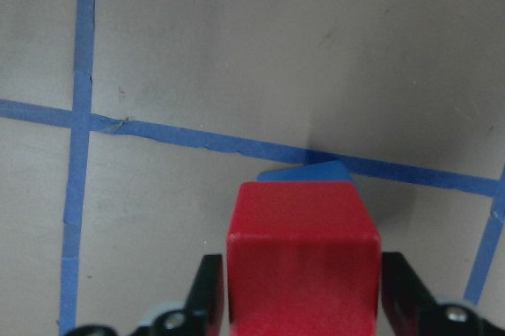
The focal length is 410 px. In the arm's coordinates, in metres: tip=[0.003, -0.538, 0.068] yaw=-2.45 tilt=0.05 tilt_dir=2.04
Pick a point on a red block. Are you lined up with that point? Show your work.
Red block: pixel (303, 243)
Spot straight below the gripper: (301, 273)
Error right in the image ≈ -0.001 m
Error up in the image ≈ 0.023 m
Image right, in the arm's axes = (cos(yaw), sin(yaw)) = (cos(-2.45), sin(-2.45)) = (-0.770, -0.638)
Image up, in the arm's axes = (-sin(yaw), cos(yaw)) = (0.638, -0.770)
Move = error right · image right + error up · image up = -0.001 · (-0.770, -0.638) + 0.023 · (0.638, -0.770) = (0.015, -0.017) m
Goal = tip + move = (0.003, -0.538) + (0.015, -0.017) = (0.018, -0.555) m
Length of the move = √(0.015² + (-0.017)²) = 0.023 m
Lined up (within 0.02 m)? 0.023 ≥ 0.02, so no
